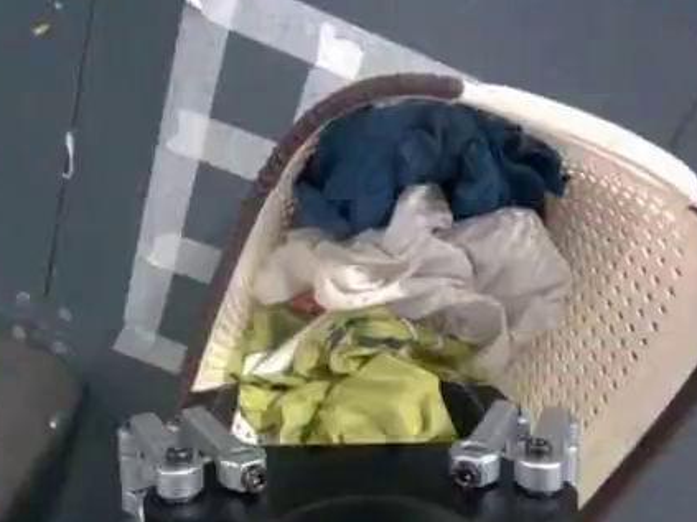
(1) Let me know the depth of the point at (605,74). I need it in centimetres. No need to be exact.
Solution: about 52 cm
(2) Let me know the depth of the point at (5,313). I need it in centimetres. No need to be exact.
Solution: about 66 cm
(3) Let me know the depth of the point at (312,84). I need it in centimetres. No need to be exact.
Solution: about 53 cm
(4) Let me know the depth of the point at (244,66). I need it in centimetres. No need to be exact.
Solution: about 53 cm
